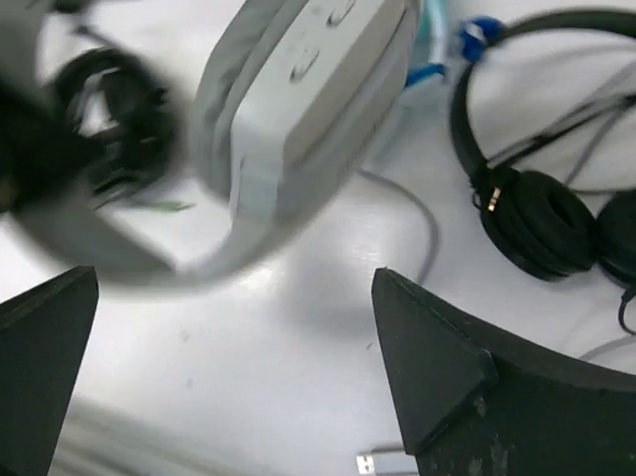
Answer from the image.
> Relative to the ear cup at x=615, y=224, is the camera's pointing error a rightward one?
No
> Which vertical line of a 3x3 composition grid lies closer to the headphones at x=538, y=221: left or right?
Right
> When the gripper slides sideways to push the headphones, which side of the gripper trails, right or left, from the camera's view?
Left
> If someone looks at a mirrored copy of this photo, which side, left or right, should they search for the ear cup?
Left
